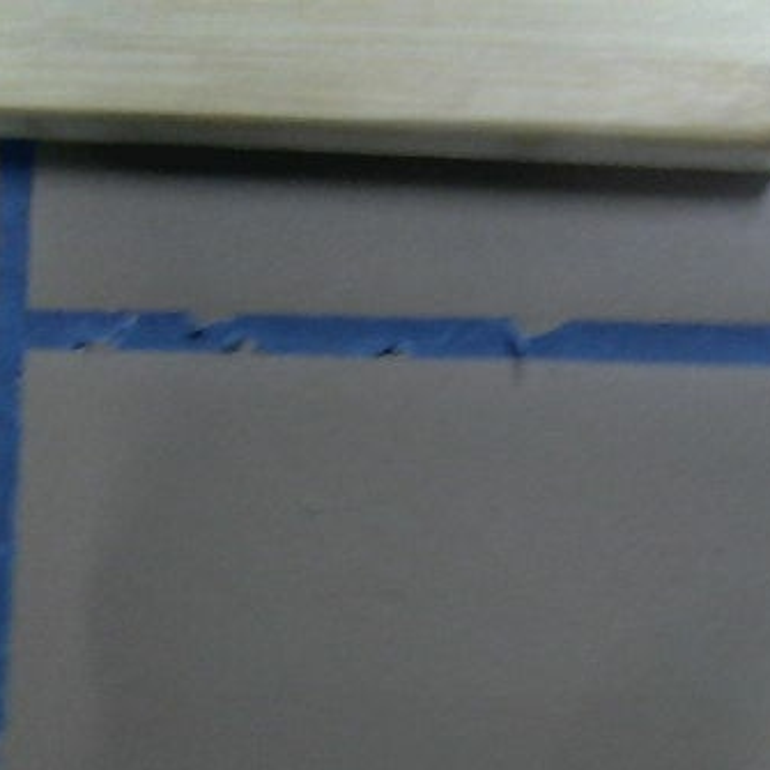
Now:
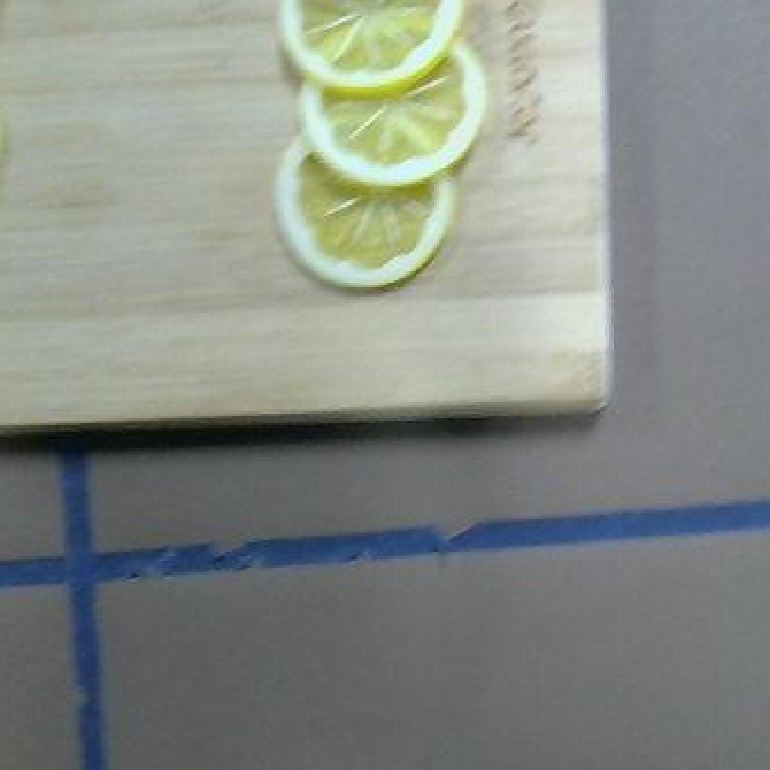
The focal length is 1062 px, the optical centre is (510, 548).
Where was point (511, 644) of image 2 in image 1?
[599, 502]
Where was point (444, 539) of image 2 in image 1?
[523, 338]
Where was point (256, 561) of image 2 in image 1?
[248, 343]
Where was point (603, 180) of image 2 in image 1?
out of view
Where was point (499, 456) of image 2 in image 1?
[615, 224]
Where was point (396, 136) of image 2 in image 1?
out of view
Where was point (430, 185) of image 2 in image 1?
out of view
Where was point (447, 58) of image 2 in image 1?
out of view
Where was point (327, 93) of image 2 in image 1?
out of view
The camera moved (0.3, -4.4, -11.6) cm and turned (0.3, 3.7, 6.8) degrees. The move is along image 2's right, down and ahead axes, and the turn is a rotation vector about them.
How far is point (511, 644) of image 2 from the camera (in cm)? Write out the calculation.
In image 1: (599, 502)
Lens distortion: small
With the camera's turn undone = (599, 502) rotated by (-0.3, -3.7, -6.8) degrees = (525, 502)
Shift in y = 502 - 644 = -142 px
Pixels from centre = 502 - 548 = -46 px
Depth = (focal length * move down - pixels from centre * move ahead) / shift = (1062 * (-4.4) - (-46) * (-11.6)) / (-142) = (-4672.8 - 533.6) / (-142) = -5206.4 / (-142) = 36.7 cm
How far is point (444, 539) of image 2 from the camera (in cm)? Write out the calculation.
In image 1: (523, 338)
Lens distortion: small
With the camera's turn undone = (523, 338) rotated by (-0.3, -3.7, -6.8) degrees = (430, 347)
Shift in y = 347 - 539 = -192 px
Pixels from centre = 347 - 548 = -201 px
Depth = (focal length * move down - pixels from centre * move ahead) / shift = (1062 * (-4.4) - (-201) * (-11.6)) / (-192) = (-4672.8 - 2331.6) / (-192) = -7004.4 / (-192) = 36.5 cm
